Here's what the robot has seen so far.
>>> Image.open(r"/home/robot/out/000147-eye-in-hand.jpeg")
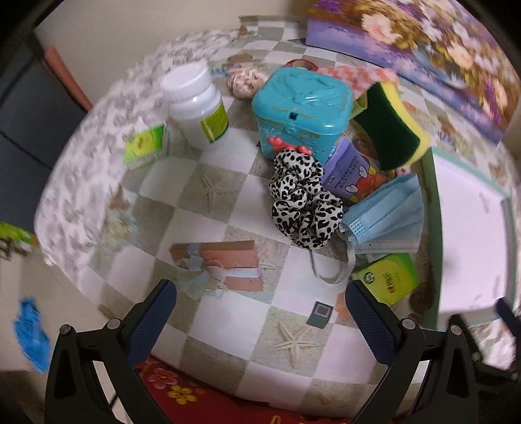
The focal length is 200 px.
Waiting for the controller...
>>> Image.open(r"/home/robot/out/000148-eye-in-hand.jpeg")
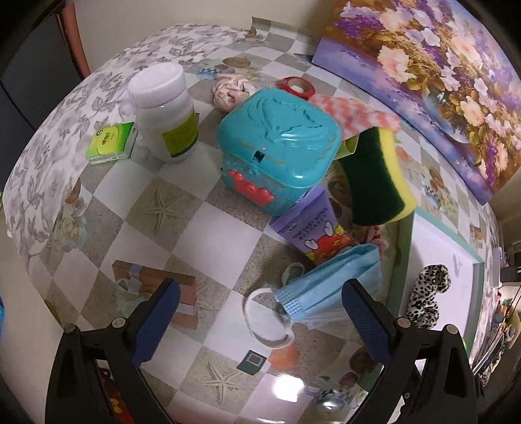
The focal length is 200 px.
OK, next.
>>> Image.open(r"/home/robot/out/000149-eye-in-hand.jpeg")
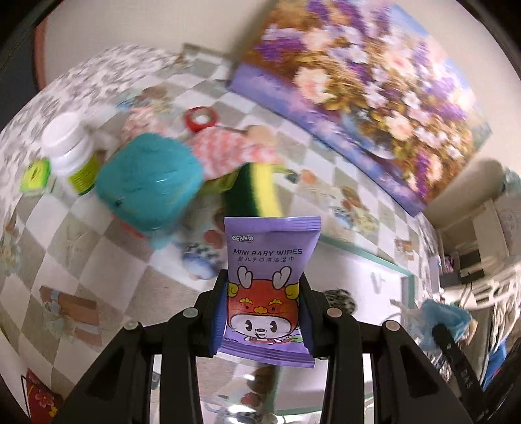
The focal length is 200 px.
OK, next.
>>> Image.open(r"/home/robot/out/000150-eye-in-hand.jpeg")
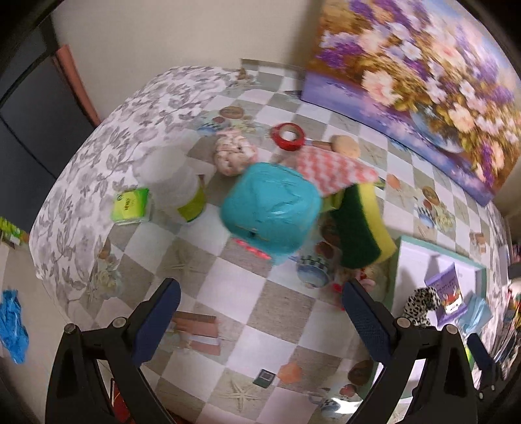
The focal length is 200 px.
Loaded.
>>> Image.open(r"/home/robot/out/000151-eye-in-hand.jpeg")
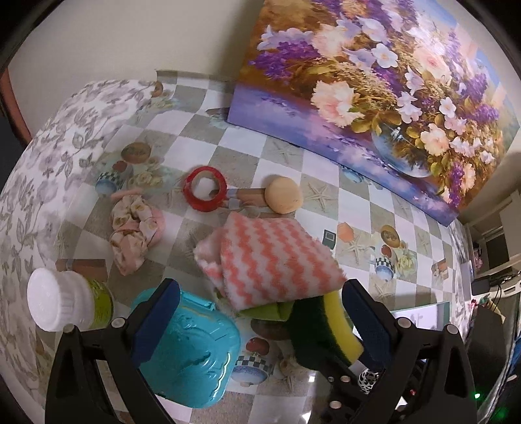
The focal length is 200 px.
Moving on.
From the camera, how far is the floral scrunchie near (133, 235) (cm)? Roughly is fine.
roughly 18 cm
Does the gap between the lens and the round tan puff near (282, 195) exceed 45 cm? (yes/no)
no
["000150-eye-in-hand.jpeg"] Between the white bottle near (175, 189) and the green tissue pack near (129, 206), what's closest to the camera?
the white bottle
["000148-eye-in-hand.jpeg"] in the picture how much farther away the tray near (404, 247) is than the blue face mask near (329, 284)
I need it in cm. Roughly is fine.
roughly 5 cm
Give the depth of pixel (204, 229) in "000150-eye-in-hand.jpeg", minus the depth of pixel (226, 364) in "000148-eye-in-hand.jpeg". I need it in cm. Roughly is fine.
11 cm
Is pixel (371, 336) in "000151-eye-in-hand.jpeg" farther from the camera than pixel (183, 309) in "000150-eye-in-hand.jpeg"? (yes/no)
no
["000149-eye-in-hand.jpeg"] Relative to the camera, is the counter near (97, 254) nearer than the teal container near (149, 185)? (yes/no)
no
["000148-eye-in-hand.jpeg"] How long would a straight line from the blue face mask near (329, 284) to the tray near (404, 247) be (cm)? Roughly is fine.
roughly 13 cm
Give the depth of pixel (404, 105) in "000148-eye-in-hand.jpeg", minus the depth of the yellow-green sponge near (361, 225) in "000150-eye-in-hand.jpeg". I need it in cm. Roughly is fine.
8 cm
